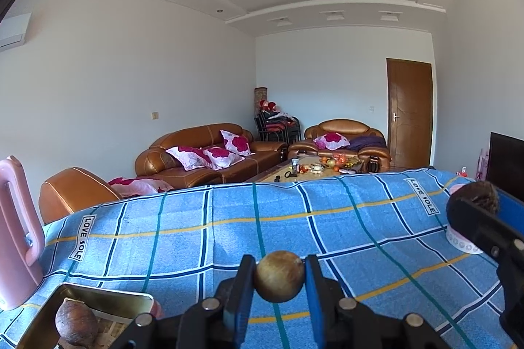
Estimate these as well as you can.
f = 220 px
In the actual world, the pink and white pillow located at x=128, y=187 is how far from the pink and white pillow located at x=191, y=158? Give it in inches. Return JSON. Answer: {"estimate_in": 39.6}
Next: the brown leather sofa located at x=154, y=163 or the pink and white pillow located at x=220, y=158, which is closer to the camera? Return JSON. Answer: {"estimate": "brown leather sofa"}
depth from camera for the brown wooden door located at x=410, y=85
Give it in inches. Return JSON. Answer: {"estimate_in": 123.2}
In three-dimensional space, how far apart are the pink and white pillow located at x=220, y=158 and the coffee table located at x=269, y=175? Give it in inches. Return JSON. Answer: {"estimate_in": 33.9}
